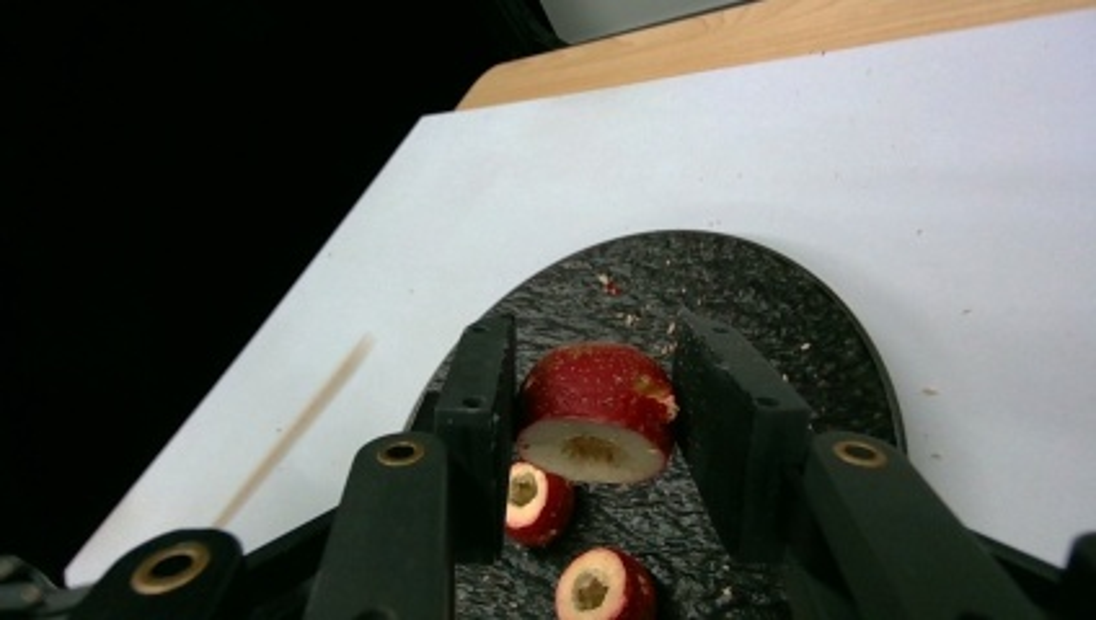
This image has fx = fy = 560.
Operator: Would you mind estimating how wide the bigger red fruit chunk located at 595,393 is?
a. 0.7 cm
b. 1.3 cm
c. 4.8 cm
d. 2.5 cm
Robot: d. 2.5 cm
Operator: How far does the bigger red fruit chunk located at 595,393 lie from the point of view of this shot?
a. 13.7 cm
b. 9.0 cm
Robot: b. 9.0 cm
